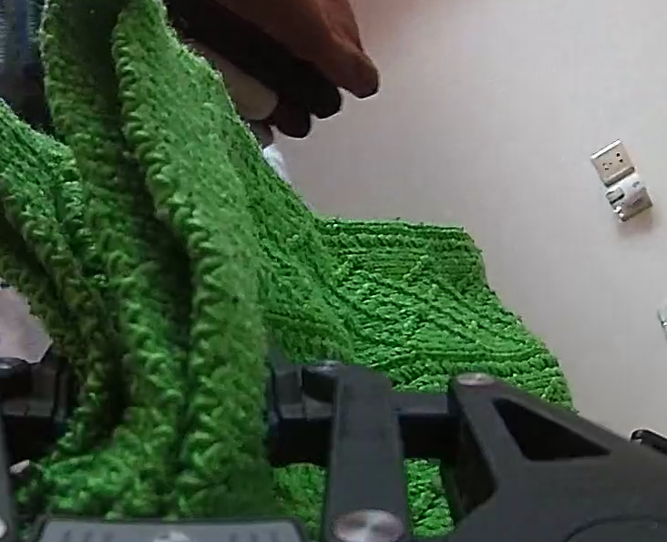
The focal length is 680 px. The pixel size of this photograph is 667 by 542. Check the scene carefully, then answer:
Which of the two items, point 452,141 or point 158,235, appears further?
point 452,141

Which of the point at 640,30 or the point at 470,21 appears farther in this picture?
the point at 470,21

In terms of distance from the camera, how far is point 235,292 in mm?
104

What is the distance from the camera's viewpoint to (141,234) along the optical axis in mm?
107

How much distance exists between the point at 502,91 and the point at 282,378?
1722 millimetres

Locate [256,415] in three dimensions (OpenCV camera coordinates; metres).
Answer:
(-0.011, 0.022, 0.102)

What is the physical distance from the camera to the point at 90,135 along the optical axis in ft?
0.35

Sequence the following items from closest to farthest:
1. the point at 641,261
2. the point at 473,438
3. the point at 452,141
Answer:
the point at 473,438
the point at 641,261
the point at 452,141

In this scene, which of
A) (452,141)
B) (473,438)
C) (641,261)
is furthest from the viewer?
(452,141)

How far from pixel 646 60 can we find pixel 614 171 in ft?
0.96

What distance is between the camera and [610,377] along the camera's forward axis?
1458 millimetres

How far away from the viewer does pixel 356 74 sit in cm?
64.1

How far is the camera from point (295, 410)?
0.342 feet

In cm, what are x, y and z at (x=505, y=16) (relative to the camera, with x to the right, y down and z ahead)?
(49.0, -65.7, 171.8)

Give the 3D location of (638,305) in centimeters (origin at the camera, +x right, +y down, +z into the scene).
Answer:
(70.3, 9.9, 145.0)

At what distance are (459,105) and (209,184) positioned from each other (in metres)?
1.74

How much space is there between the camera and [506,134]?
1684mm

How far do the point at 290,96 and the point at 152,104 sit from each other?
1.844 ft

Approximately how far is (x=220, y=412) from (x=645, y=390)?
1524mm

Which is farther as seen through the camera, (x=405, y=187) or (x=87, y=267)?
(x=405, y=187)

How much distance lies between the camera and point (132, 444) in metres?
0.10

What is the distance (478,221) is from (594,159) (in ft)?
1.09

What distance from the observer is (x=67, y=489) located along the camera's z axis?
0.303 feet
